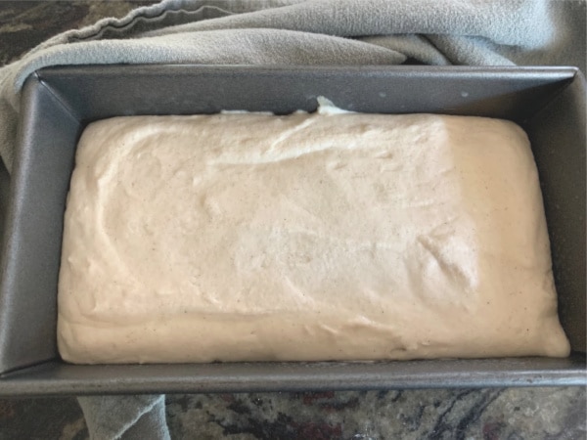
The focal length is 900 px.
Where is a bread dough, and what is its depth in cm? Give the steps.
Location: (304, 242)
Endpoints: (66, 242), (547, 242)
Apparent size = 547 − 66 = 481 px
Real size ≈ 21.0 cm
Distance = focal length × real size ÷ apparent size = 900 × 21.0 ÷ 481 = 39.3 cm
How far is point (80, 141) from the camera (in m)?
0.42
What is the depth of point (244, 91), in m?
0.41
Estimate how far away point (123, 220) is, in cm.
39.6
